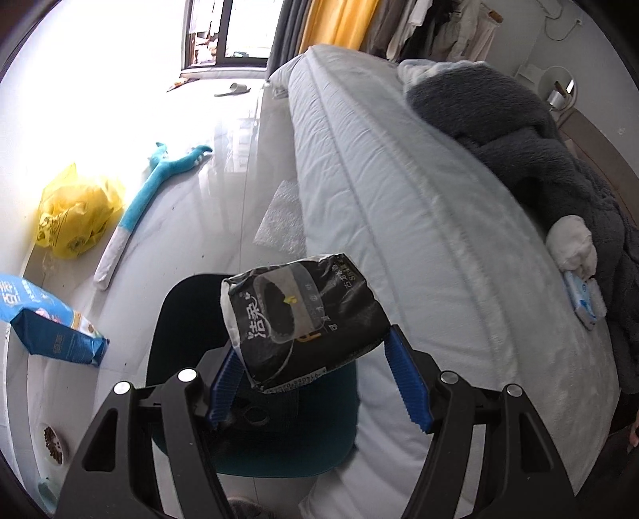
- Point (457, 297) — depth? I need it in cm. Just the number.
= 15.1
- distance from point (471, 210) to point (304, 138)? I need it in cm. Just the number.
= 39.6
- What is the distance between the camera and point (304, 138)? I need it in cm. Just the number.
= 47.0
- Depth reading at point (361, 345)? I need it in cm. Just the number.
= 9.6
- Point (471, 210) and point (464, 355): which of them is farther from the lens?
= point (471, 210)
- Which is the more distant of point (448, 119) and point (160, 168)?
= point (160, 168)
